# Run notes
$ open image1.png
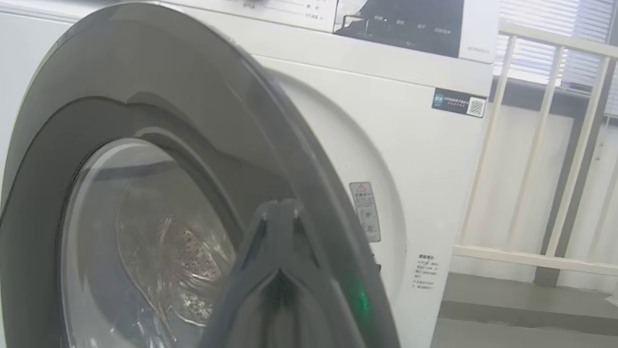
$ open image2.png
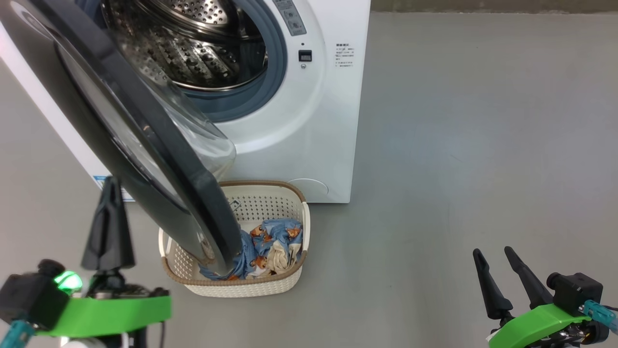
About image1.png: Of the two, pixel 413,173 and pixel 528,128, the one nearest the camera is pixel 413,173.
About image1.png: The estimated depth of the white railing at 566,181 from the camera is 53 in.
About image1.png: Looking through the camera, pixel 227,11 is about 16 in away.
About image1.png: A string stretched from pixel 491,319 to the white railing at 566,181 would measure 22 in.
